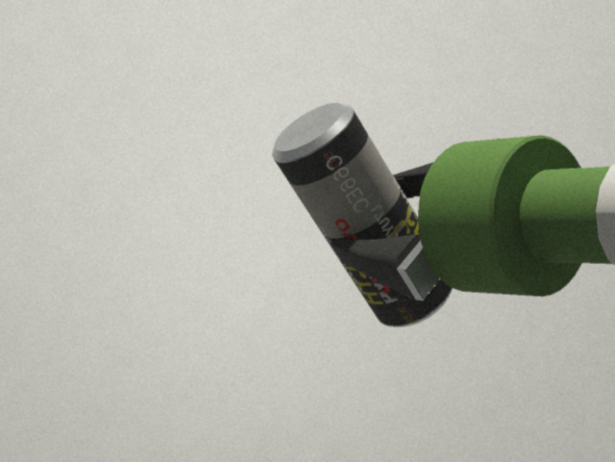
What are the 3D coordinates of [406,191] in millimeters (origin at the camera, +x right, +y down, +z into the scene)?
(59, -24, 626)

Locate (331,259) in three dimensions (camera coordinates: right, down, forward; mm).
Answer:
(38, 46, 1719)

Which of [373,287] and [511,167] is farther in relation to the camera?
[373,287]

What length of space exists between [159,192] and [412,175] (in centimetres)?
119.8

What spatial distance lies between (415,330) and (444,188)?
1157 millimetres

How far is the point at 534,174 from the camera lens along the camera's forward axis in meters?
0.516

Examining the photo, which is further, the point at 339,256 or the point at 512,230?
the point at 339,256

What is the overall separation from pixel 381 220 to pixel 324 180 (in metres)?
0.042

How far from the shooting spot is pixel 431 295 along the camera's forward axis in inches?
24.48

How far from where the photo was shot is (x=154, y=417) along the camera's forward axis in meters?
1.581

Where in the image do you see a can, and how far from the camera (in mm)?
[353,199], 588 mm

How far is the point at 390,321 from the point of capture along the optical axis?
632 millimetres

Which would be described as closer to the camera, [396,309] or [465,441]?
[396,309]

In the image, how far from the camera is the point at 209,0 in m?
1.980

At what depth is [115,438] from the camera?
1.564 meters

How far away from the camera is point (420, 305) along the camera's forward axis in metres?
0.621

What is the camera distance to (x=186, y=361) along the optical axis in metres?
1.626

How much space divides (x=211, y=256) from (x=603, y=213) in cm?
128.5
